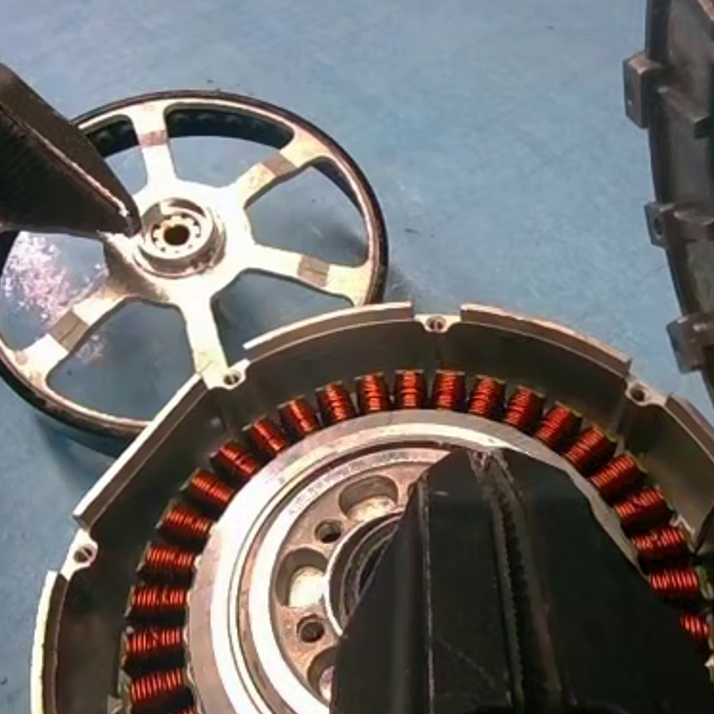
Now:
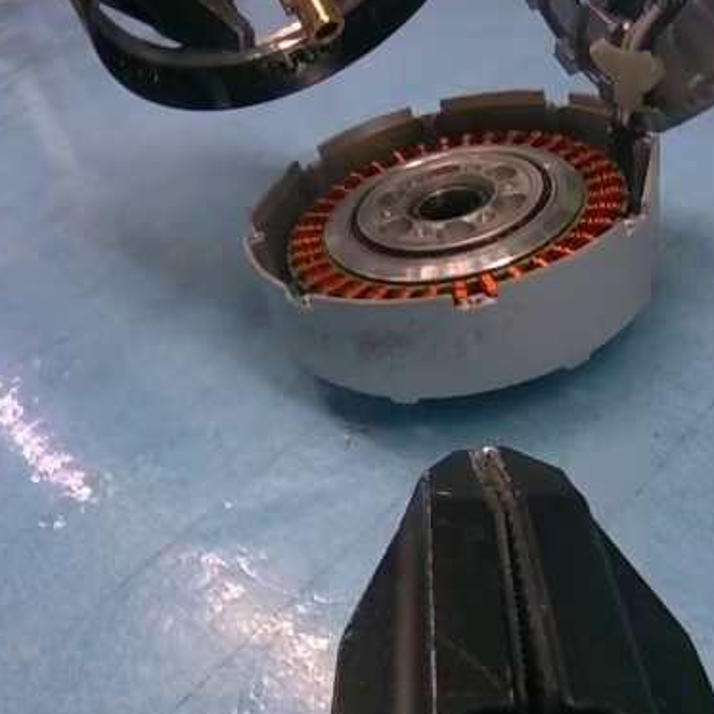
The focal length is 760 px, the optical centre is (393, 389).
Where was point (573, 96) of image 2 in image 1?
[675, 402]
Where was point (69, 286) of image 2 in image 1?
out of view
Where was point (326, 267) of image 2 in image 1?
[185, 647]
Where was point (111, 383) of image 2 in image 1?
out of view
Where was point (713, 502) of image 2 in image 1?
out of view
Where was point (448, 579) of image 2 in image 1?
on the gripper
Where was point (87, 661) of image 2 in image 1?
out of view
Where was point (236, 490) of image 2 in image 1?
out of view
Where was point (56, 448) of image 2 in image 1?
out of view
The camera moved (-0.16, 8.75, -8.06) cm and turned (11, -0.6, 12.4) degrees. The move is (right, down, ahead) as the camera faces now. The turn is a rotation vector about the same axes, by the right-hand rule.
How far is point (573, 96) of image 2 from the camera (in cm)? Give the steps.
Match in image 1: (675, 402)
Lens distortion: small
Without the rotation = (675, 402) rotated by (-11, 0.6, -12.4) degrees = (700, 486)
Parallax in y = 486 - 96 = 390 px
Pixels from centre = 486 - 389 = 97 px
Depth = (focal length * move down - pixels from centre * move ahead) / parallax = (760 * 8.75 - 97 * (-8.06)) / 390 = (6650 - (-781.82)) / 390 = 7431.82 / 390 = 19.1 cm
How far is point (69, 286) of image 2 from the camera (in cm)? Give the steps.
Match in image 1: out of view, so can't triangulate
Depth by eye ~ 26.0 cm
